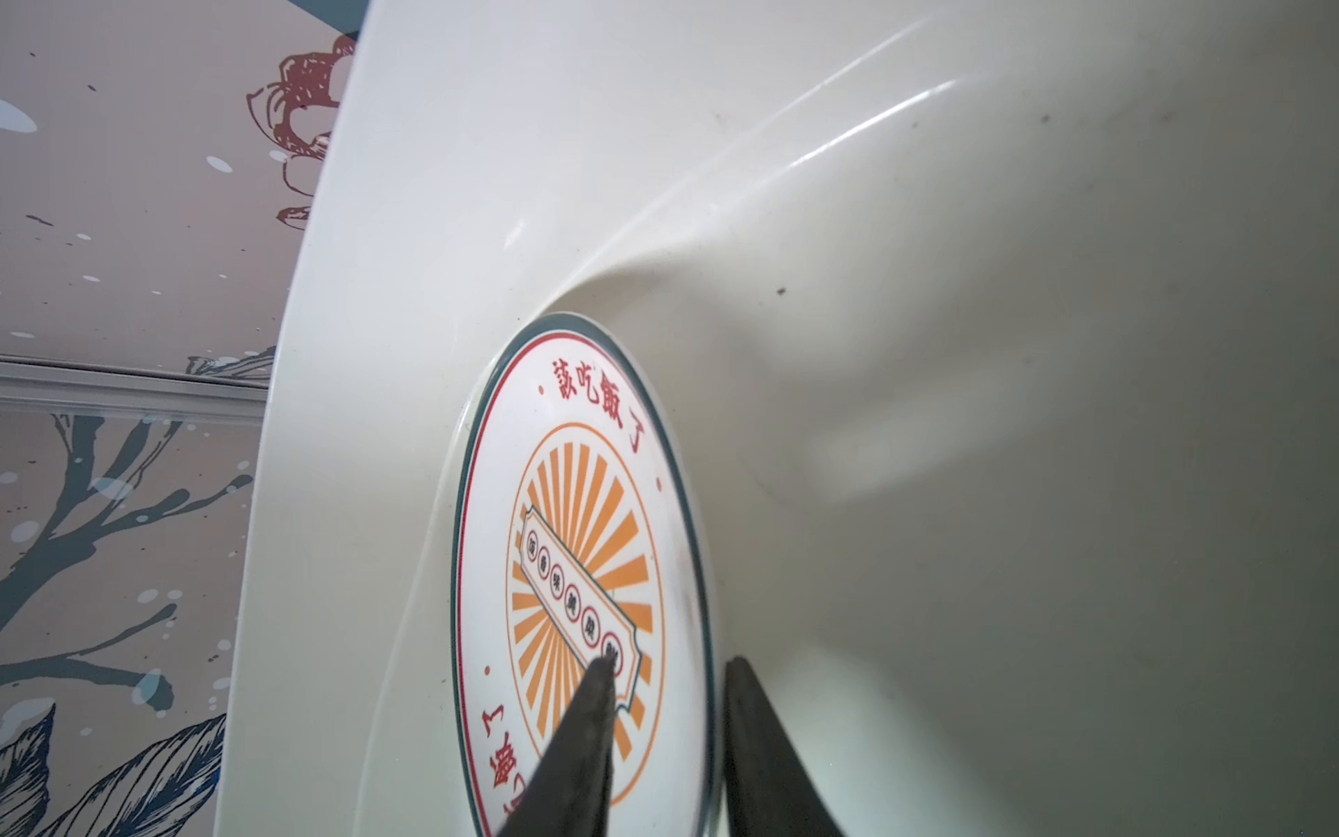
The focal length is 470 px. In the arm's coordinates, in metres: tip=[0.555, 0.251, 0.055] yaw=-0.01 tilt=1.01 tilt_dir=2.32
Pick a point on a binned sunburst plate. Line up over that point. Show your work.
Binned sunburst plate: at (580, 542)
Where the gripper would land: (704, 670)
Offset right in the picture ~ -0.062 m
Offset up in the picture ~ 0.022 m
Picture right, in the arm's axes = (cos(yaw), sin(yaw)) = (cos(-0.01), sin(-0.01)) = (1.000, -0.010)
Picture up, in the arm's axes = (-sin(yaw), cos(yaw)) = (0.010, 1.000)
Move = offset right * picture right + offset up * picture up = -0.062 * (1.000, -0.010) + 0.022 * (0.010, 1.000) = (-0.062, 0.023) m
New position = tip + move = (0.555, 0.251) + (-0.062, 0.023) = (0.493, 0.274) m
Length of the move = sqrt((-0.062)**2 + 0.023**2) = 0.066 m
Lined up before moving (within 0.02 m)? 0.066 >= 0.02, so no
